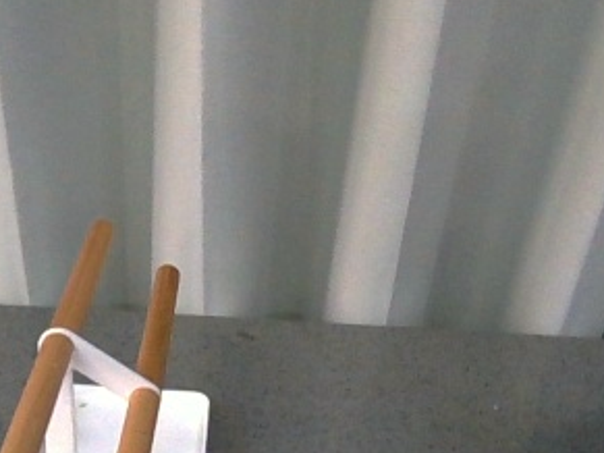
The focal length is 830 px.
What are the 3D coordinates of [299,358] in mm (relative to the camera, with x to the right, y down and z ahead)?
(-2, 102, 638)

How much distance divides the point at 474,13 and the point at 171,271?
271 mm

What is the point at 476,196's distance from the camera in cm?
67.6

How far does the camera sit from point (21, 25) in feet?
1.827

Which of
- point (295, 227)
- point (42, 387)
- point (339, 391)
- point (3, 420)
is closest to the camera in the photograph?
point (42, 387)

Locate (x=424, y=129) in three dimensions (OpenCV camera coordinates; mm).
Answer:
(86, -67, 614)

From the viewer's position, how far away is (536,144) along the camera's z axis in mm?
664

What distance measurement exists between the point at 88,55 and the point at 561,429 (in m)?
0.431

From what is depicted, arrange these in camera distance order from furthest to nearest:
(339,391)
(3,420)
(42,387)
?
(339,391)
(3,420)
(42,387)

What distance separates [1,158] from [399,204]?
0.296 metres

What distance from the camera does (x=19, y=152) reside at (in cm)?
59.4

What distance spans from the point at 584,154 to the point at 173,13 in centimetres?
31.7

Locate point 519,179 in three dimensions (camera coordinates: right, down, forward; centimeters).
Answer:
(16.9, -3.5, 67.9)

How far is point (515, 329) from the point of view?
0.733 m

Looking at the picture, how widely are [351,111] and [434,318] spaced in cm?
20.5

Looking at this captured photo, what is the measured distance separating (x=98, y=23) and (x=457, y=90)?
25.9 centimetres

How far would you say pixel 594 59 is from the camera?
0.622m

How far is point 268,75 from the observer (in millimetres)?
603

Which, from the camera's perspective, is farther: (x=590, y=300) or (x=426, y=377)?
(x=590, y=300)

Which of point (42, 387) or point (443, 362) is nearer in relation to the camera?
point (42, 387)

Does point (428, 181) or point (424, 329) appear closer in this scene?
point (428, 181)

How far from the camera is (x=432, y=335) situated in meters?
0.693

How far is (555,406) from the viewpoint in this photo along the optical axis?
61.6cm
